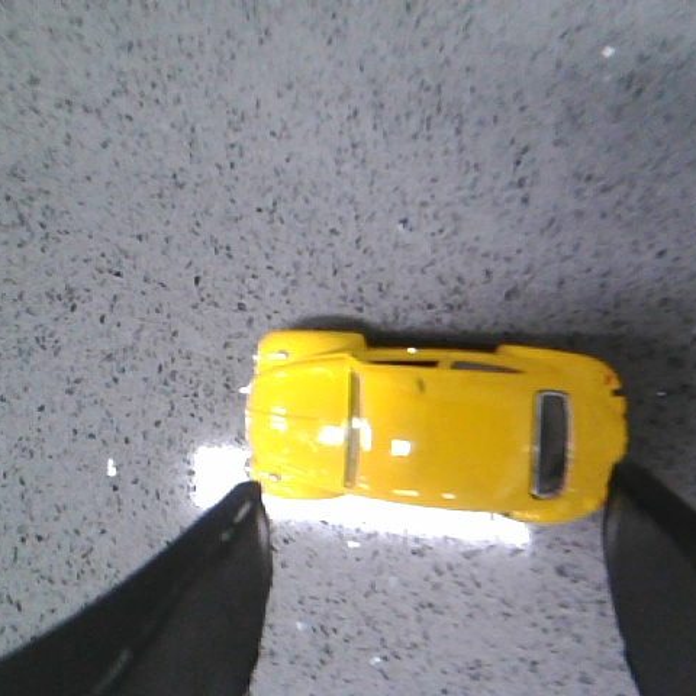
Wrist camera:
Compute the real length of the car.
0.102 m
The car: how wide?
0.041 m
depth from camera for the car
0.172 m
